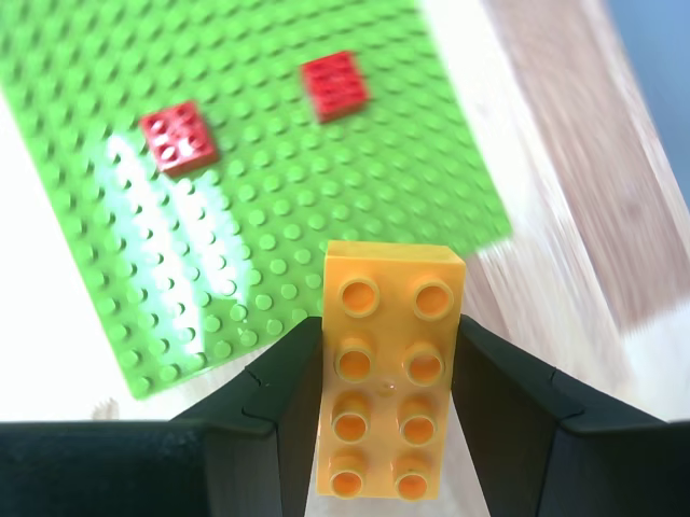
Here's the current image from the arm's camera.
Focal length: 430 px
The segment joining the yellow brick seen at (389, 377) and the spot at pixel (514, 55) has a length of 28.2 cm.
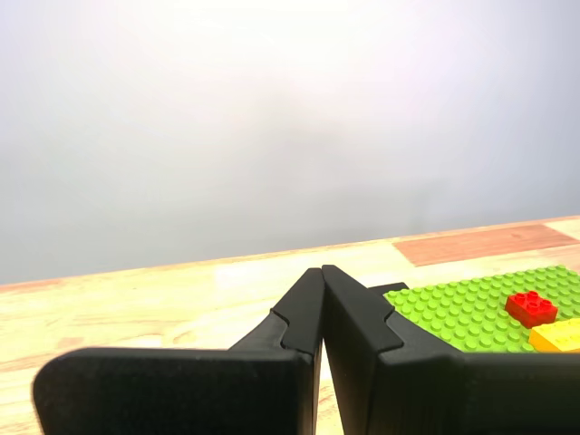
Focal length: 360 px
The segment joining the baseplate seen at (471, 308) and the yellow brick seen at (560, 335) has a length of 8.7 cm.
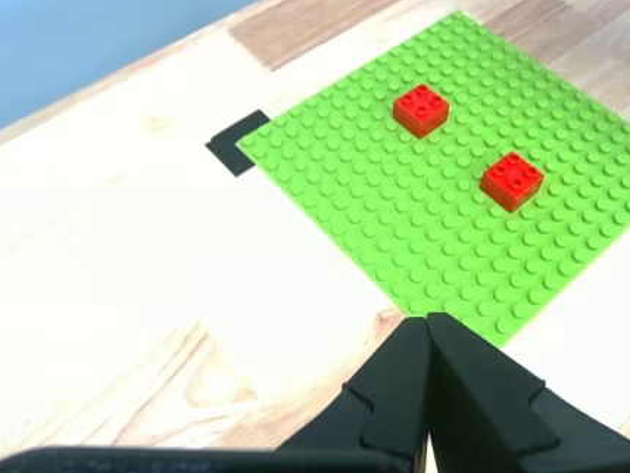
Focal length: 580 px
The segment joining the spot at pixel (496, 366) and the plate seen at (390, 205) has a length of 34.7 cm.
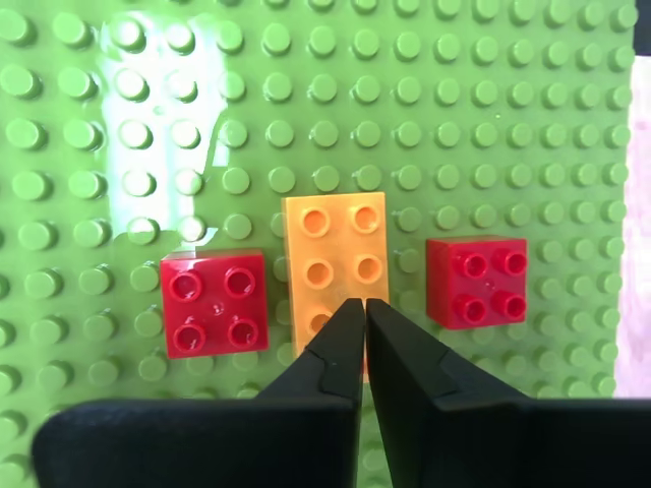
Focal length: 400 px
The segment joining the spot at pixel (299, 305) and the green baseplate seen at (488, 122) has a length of 10.6 cm.
